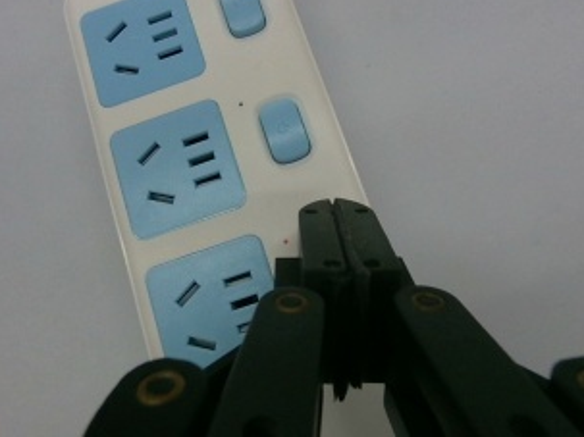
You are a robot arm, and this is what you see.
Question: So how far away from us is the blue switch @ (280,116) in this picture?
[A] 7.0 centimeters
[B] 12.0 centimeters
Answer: B

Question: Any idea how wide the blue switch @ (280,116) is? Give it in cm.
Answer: 1.1 centimeters.

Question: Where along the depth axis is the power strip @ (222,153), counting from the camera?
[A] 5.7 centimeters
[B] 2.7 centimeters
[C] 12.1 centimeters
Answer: C

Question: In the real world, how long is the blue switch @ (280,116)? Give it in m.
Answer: 0.019 meters.

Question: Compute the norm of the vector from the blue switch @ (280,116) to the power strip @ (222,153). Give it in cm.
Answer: 2.0 centimeters.

